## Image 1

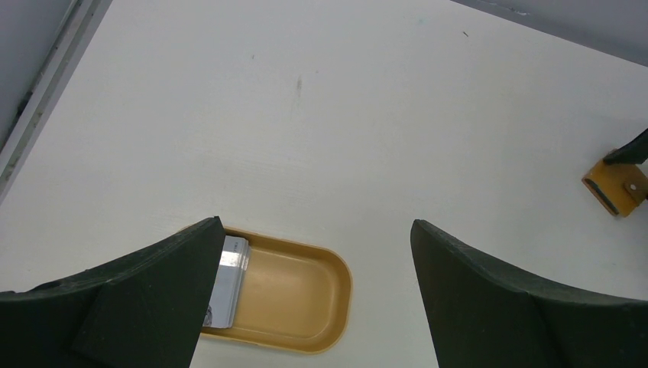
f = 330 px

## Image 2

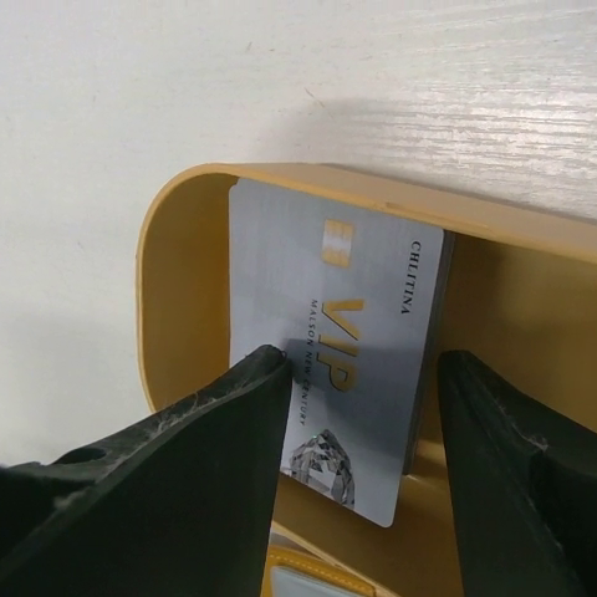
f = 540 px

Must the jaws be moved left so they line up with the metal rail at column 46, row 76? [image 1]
Yes.

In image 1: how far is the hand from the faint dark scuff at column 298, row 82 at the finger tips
I'd put it at 34.7 cm.

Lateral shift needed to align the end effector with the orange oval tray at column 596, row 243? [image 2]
Looks like 4.8 cm right.

